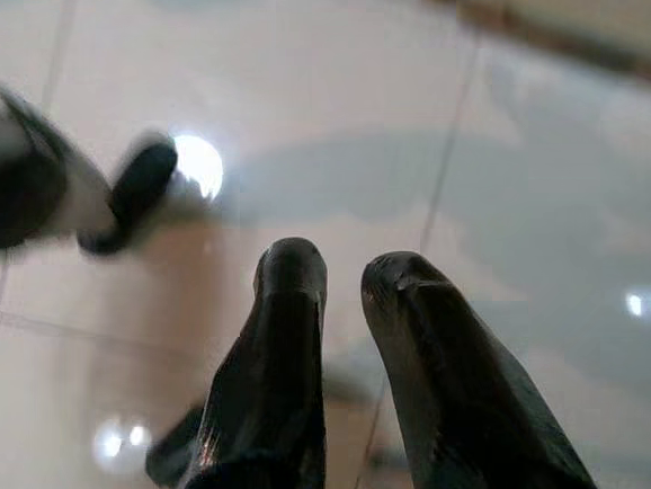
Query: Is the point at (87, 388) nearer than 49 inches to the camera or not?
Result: yep
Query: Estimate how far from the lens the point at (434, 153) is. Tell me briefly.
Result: 26.5 inches.
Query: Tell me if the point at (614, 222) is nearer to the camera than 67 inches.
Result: yep
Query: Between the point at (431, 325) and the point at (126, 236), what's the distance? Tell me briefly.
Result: Around 23.9 inches.
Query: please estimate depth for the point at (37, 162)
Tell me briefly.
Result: Depth: 11.6 inches.
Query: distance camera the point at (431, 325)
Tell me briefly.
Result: Close to 2.8 inches.
